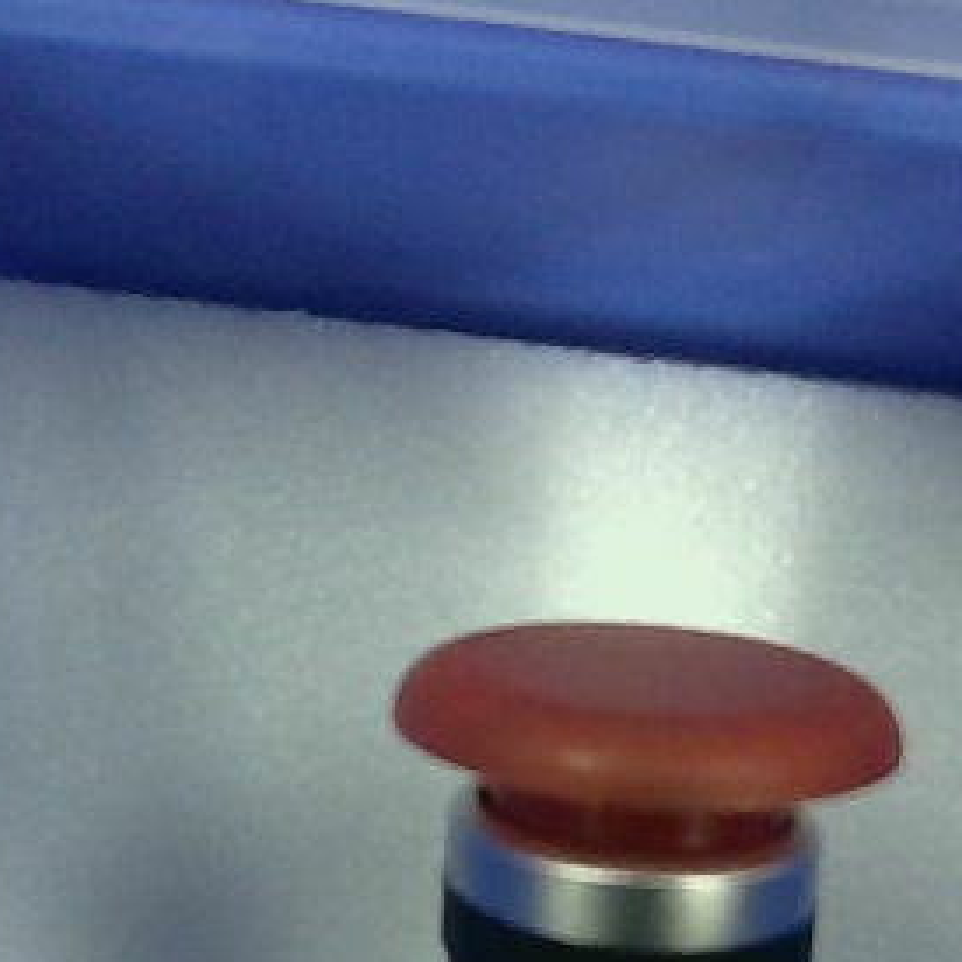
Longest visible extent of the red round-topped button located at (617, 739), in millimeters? about 43 millimeters
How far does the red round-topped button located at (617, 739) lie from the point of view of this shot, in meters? about 0.128 meters
